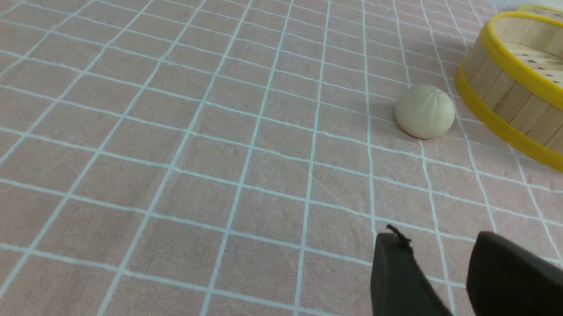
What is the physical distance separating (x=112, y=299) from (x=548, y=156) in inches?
15.14

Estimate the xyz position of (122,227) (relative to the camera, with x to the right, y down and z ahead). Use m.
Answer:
(-0.096, 0.038, 0.236)

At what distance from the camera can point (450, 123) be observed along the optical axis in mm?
361

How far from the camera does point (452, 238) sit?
291 mm

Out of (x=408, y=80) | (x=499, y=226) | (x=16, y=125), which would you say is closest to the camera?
(x=16, y=125)

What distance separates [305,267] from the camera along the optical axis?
24.5cm

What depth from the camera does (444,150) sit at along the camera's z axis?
365mm

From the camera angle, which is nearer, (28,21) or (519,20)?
(28,21)

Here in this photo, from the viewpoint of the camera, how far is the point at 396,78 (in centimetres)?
43.9

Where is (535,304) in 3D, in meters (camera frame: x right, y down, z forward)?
(0.055, 0.031, 0.087)

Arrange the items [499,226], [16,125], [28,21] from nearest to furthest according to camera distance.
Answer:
[16,125], [499,226], [28,21]

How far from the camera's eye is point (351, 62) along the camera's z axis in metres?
0.442

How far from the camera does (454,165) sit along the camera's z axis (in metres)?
0.352

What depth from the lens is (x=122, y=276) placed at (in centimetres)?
21.5

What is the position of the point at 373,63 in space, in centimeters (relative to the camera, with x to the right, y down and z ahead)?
(10.1, -11.3, 45.1)

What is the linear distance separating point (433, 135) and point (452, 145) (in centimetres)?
2.4

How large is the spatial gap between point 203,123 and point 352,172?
0.125 m

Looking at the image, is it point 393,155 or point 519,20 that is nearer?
point 393,155

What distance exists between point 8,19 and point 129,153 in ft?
0.652

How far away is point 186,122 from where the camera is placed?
0.313 meters

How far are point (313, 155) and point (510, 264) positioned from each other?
227mm

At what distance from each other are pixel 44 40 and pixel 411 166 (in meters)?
0.333

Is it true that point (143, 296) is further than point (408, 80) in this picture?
No
